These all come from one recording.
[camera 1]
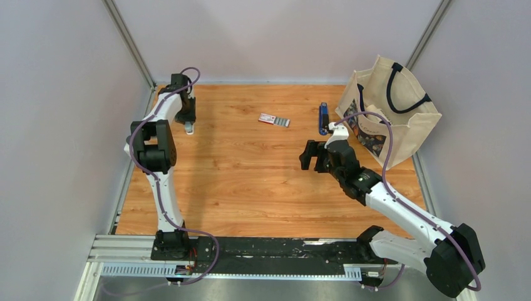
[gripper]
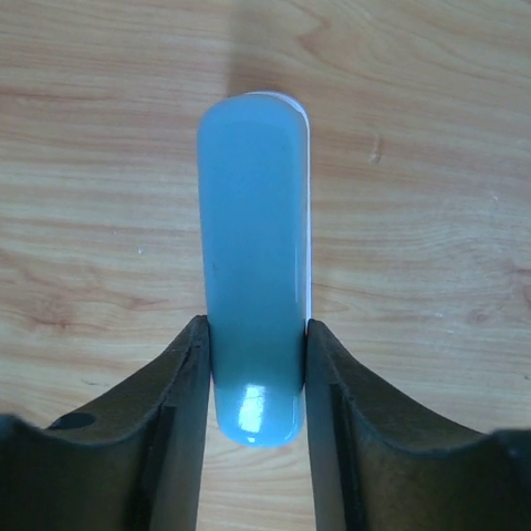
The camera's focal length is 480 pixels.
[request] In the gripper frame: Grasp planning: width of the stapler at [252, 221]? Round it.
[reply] It measures about 0.03 m.
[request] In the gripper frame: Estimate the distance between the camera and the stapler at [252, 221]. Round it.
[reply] The camera is 0.12 m from the stapler at [252, 221].
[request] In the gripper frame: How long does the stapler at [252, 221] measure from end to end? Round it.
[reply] I'd say 0.10 m.
